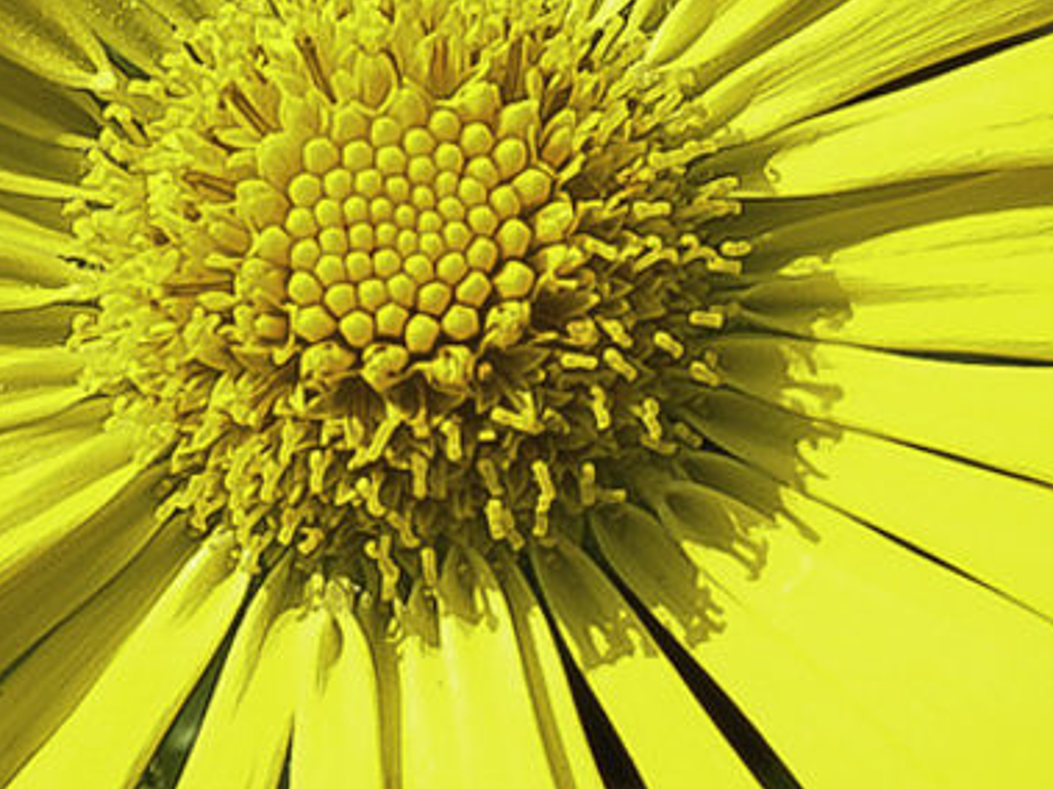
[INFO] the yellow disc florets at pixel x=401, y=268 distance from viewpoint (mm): 124
